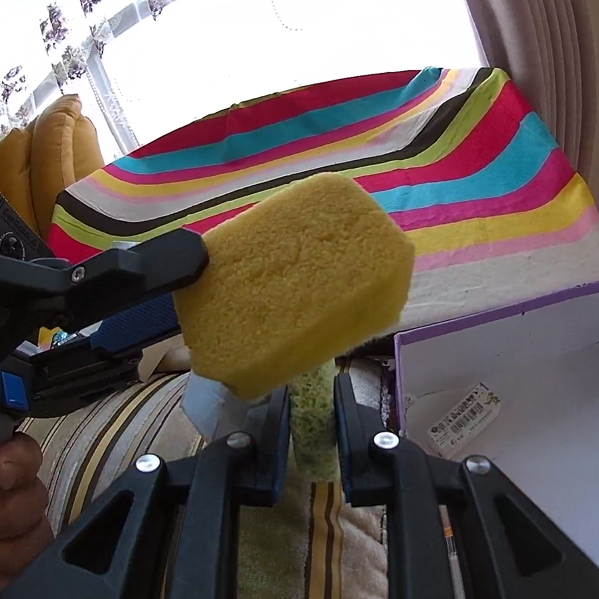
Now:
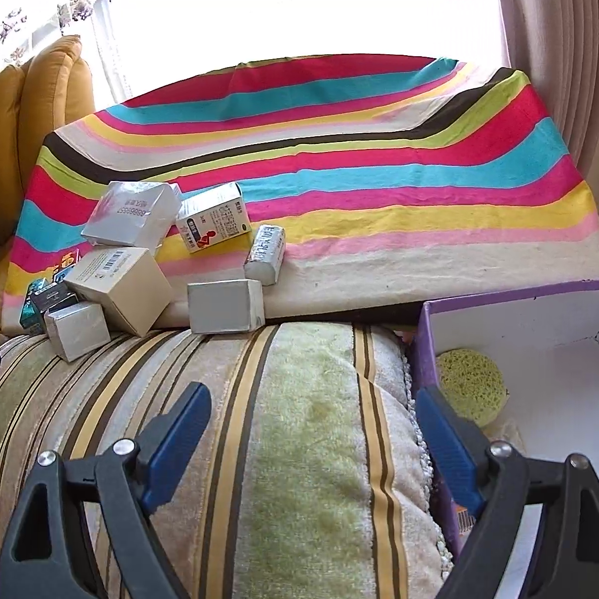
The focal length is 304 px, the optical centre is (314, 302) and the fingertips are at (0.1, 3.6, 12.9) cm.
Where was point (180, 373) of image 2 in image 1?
[161, 425]
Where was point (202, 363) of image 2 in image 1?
[179, 416]
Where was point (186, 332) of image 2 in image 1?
[179, 380]
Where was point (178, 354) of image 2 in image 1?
[163, 405]
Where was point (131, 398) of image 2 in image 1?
[120, 450]
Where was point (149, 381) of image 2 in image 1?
[136, 433]
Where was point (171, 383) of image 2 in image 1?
[153, 435]
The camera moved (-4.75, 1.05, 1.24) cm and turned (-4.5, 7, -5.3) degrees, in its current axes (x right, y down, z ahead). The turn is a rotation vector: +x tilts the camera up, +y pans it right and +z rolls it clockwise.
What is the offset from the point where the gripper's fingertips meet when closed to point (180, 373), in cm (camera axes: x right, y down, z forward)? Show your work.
Match in image 1: (161, 425)
Lens distortion: too large to triangulate
Depth by eye ≈ 15.7 cm
Right of the camera ≈ -7.6 cm
Down from the camera ≈ 4.0 cm
From the fingertips = (right, down, depth) - fingertips = (-7.6, 4.0, 15.7) - (0.1, 3.6, 12.9) = (-7.7, 0.4, 2.8) cm
Between the fingers? no
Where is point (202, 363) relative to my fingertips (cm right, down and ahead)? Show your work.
Match in image 1: (179, 416)
Lens distortion: too large to triangulate
Depth by eye ≈ 16.4 cm
Right of the camera ≈ -6.5 cm
Down from the camera ≈ 3.5 cm
From the fingertips = (right, down, depth) - fingertips = (-6.5, 3.5, 16.4) - (0.1, 3.6, 12.9) = (-6.6, -0.1, 3.5) cm
Between the fingers? no
